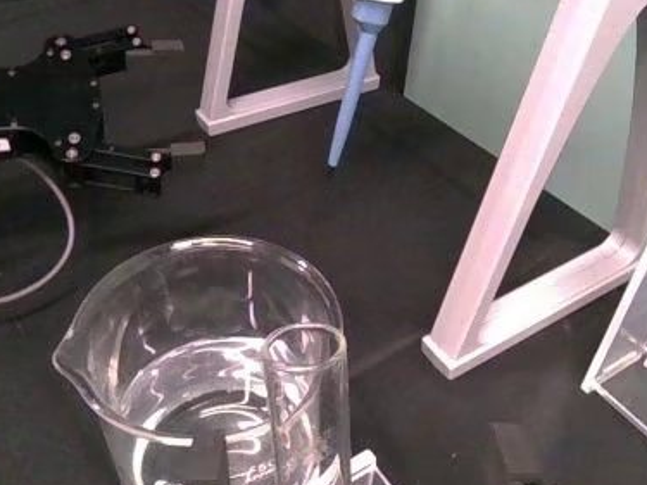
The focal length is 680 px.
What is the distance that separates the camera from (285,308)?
276 mm

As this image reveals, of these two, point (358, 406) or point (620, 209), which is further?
point (620, 209)

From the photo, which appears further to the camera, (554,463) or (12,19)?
(12,19)

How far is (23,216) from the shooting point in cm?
45.5

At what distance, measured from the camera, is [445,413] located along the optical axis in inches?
13.89

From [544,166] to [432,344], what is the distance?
0.122m

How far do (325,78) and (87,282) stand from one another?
11.15 inches

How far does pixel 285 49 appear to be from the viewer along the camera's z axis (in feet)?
2.156

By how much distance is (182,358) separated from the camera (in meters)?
0.288

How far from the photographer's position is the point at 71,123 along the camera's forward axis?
0.347 metres

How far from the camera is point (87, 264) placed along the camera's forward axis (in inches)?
16.68

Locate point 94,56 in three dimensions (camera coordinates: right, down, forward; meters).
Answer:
(-0.130, -0.106, 0.380)

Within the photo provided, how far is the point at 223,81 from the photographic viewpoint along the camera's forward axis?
1.704 feet

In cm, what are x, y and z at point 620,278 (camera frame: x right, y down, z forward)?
(18.0, 2.2, 41.7)

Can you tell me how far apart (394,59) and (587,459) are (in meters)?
0.717

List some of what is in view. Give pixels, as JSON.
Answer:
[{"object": "test tube", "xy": [311, 461]}]

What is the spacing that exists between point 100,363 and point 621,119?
0.688 m

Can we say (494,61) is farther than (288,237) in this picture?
Yes
